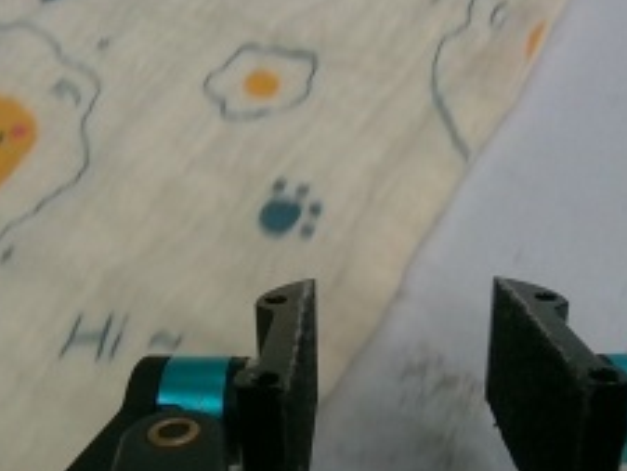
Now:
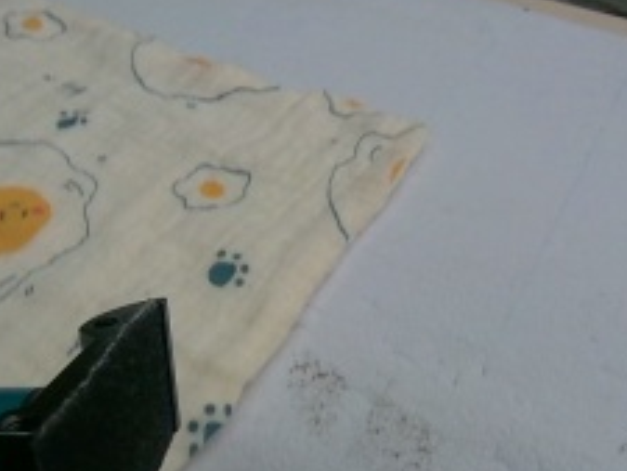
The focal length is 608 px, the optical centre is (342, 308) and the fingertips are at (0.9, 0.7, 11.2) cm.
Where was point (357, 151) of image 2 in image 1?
[471, 12]
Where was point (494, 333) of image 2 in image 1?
out of view
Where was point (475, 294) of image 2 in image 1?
out of view
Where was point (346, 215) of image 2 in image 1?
[463, 118]
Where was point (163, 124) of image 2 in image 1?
out of view
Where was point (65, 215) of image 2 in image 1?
[55, 136]
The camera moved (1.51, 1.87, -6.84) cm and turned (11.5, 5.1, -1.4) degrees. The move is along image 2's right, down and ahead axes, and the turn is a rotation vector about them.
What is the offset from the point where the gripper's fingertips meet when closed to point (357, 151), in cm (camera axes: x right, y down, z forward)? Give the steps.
Match in image 1: (471, 12)
Lens distortion: small
With the camera's turn undone = (471, 12) rotated by (-11.5, -5.1, 1.4) degrees = (413, 157)
Parallax in x = 413 - 357 = 56 px
Pixels from centre = 413 - 342 = 71 px
Depth = (focal length · move right - pixels from centre · move ahead) / parallax = (608 · 1.51 - 71 · (-6.84)) / 56 = (918.08 - (-485.64)) / 56 = 1403.72 / 56 = 25.1 cm
Right of the camera = (x - centre x) · depth / focal length = (357 - 342) · 25.1 / 608 = 0.6 cm
Down from the camera = (y - centre y) · depth / focal length = (151 - 308) · 25.1 / 608 = -6.5 cm
From the fingertips = (right, down, depth) - fingertips = (0.6, -6.5, 25.1) - (0.9, 0.7, 11.2) = (-0.3, -7.2, 13.9) cm
If I closed now, would that point be between the fingertips? no
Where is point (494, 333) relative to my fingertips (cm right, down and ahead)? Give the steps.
Match in image 1: out of view, so can't triangulate
Depth by eye ≈ 19.4 cm
Right of the camera = (x - centre x) · depth / focal length = (494 - 342) · 19.4 / 608 = 4.8 cm
Down from the camera = (y - centre y) · depth / focal length = (333 - 308) · 19.4 / 608 = 0.8 cm
From the fingertips = (right, down, depth) - fingertips = (4.8, 0.8, 19.4) - (0.9, 0.7, 11.2) = (3.9, 0.1, 8.2) cm
If I closed now, would that point be between the fingertips? no
